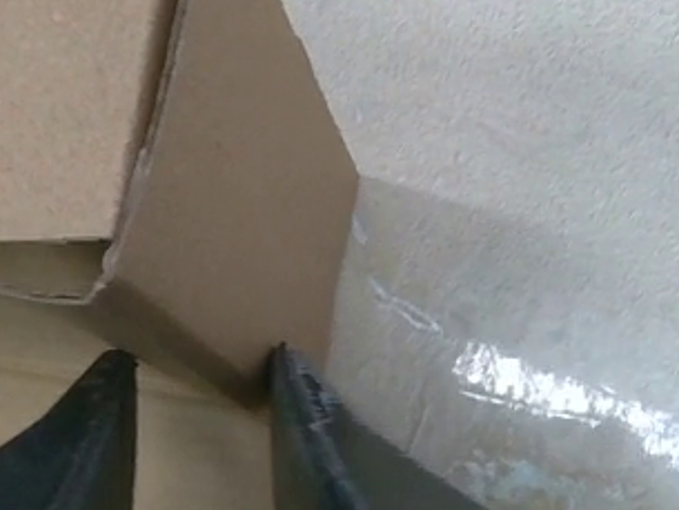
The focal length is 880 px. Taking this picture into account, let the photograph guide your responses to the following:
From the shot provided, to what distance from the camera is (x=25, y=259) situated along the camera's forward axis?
96 mm

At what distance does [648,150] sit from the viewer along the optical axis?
170 millimetres

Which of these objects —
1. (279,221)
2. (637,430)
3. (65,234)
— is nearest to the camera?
(65,234)

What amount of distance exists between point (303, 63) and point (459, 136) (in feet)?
0.17

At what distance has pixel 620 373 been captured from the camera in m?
0.16

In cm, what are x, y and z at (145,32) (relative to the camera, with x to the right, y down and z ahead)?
(-2.1, -2.4, 9.3)

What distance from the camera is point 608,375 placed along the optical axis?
0.531ft

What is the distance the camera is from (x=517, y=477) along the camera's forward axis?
16.1 centimetres

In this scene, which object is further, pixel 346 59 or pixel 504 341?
pixel 346 59

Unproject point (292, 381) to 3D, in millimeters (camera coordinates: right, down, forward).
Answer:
(-7, 18, 125)

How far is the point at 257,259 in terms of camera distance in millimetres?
130

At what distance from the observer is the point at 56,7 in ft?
0.32

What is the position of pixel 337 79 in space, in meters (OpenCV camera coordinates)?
(-0.001, -0.037, 0.187)

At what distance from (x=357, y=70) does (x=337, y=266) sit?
4.3 centimetres

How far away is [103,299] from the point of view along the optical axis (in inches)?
3.64

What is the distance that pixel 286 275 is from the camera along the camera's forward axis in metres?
0.14

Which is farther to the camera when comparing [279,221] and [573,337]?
[573,337]

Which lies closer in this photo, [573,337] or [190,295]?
[190,295]

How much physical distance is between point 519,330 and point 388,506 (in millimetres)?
90

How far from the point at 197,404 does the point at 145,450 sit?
0.048 ft

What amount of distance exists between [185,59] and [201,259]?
2.6 centimetres

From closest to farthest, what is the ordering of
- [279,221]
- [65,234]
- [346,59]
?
[65,234]
[279,221]
[346,59]

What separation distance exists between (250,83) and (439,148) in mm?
69
